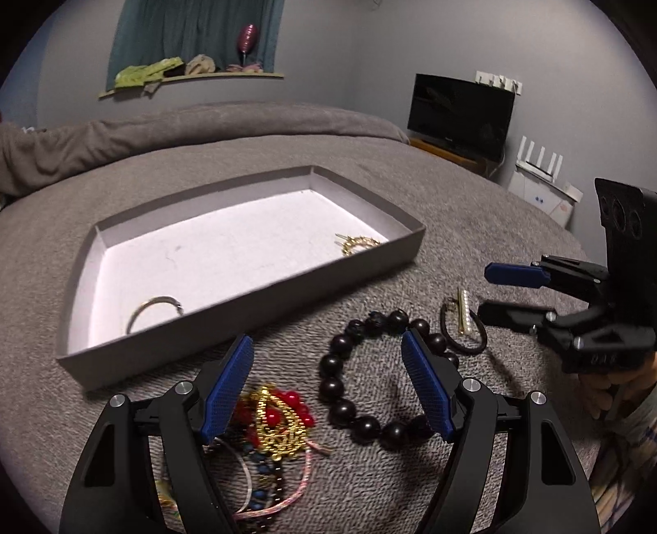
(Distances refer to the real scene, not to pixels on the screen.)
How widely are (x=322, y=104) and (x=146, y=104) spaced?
1.659 metres

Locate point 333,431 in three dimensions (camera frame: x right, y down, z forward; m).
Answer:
(0.002, 0.080, 0.110)

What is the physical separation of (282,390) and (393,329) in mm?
80

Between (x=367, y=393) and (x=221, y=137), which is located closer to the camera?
(x=367, y=393)

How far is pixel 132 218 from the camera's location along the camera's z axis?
211 mm

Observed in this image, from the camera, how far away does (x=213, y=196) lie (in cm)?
26.2

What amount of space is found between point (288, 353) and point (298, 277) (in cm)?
4.6

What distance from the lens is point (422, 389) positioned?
0.087 meters

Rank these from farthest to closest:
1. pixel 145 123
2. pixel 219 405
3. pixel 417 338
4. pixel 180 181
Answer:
pixel 145 123
pixel 180 181
pixel 417 338
pixel 219 405

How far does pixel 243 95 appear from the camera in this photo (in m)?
1.704

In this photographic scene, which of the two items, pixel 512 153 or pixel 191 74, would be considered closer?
pixel 512 153

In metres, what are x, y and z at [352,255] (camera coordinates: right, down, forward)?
(0.015, -0.011, 0.161)

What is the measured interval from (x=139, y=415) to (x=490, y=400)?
0.116 meters

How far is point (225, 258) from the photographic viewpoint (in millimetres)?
209

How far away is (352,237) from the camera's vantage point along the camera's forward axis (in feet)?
0.800

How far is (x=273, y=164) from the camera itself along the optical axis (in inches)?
17.82

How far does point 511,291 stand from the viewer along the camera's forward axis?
21.1 centimetres

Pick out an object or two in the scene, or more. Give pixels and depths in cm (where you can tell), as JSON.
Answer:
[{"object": "shallow grey tray", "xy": [255, 296], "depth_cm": 13.2}, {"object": "silver bangle", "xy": [154, 308]}, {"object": "window sill", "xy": [185, 78]}, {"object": "dark bead bracelet", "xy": [349, 370]}, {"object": "gold bar", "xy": [464, 316], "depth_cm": 16.9}, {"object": "gold hair comb", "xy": [359, 243]}]
